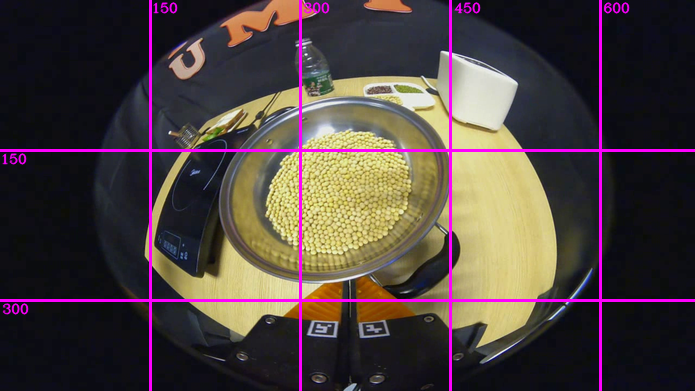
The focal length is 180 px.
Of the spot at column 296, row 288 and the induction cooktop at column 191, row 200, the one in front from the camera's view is the spot at column 296, row 288.
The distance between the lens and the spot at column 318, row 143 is 8.7 inches.
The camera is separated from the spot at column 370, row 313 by 3.3 inches.
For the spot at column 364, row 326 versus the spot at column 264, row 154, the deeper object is the spot at column 264, row 154.
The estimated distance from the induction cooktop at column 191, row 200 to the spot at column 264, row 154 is 7.2 inches.
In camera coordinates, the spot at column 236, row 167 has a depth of 7.5 inches.
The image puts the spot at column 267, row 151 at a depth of 8.5 inches.
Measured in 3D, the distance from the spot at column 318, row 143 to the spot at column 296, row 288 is 8.4 inches.
